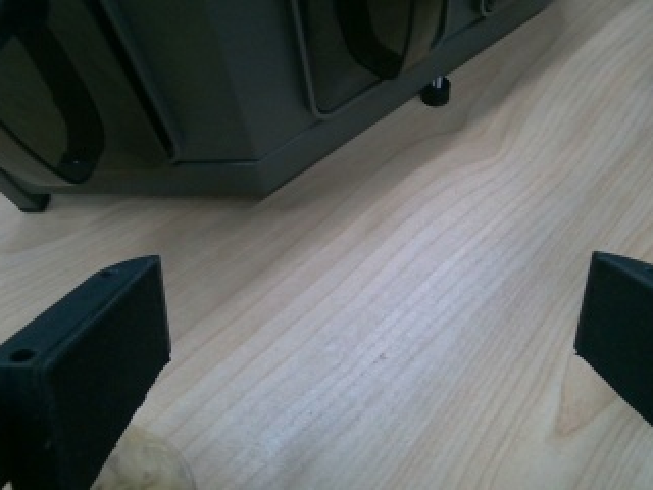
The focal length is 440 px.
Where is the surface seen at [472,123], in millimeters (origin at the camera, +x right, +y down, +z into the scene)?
(75, -62, 226)

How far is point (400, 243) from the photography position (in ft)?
0.62

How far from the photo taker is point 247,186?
0.607 feet

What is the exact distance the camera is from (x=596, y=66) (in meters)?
0.24

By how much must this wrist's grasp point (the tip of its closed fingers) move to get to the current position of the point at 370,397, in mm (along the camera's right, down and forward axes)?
(6, 46, 41)

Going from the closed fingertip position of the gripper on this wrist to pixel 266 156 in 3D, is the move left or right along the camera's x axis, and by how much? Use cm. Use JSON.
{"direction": "left", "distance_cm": 3.2}

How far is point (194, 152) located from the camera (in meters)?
0.17

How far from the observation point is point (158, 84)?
0.474ft

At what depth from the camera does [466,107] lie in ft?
0.77

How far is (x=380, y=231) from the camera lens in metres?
0.19

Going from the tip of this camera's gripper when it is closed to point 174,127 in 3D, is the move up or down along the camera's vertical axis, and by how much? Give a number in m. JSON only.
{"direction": "up", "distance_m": 0.050}

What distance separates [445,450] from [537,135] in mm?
156

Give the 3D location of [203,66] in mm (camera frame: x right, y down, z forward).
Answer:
(-38, -56, 138)

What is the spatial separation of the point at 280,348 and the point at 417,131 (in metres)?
0.13

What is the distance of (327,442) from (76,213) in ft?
0.52

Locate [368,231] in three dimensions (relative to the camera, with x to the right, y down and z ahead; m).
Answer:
(0.018, -0.006, 0.194)

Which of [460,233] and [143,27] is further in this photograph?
[460,233]

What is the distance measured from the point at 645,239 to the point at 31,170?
0.743ft

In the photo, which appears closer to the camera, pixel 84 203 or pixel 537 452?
pixel 537 452

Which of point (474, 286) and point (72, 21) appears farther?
point (474, 286)

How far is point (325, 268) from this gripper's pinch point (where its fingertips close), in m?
0.07

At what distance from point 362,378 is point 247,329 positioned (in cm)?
4.9

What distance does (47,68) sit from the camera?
0.437ft

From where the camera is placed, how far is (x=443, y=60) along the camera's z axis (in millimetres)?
226

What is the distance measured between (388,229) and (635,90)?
0.16 meters
